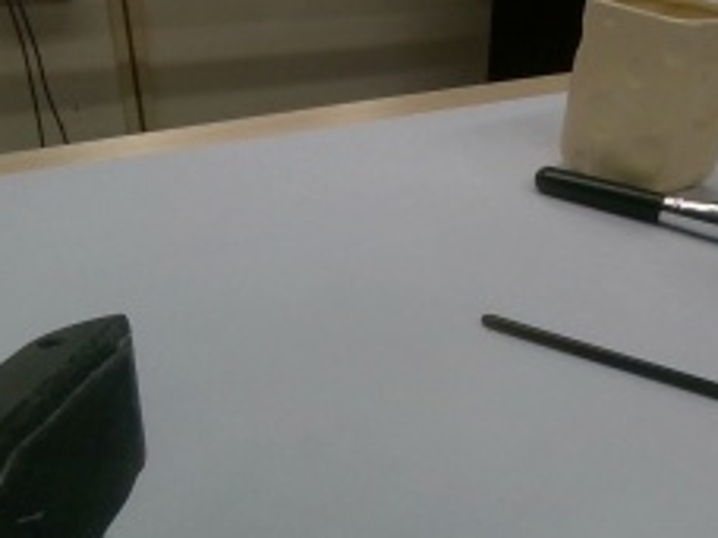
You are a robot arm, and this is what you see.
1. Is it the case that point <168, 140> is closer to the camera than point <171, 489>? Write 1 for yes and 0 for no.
0
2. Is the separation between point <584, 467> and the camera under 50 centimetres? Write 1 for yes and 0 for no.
1
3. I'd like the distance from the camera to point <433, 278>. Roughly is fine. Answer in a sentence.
I'd estimate 34 centimetres.
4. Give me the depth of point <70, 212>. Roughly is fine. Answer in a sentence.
It's about 38 centimetres away.
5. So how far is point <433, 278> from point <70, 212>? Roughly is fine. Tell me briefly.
Straight line: 20 centimetres.
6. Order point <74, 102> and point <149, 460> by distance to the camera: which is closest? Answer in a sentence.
That would be point <149, 460>.
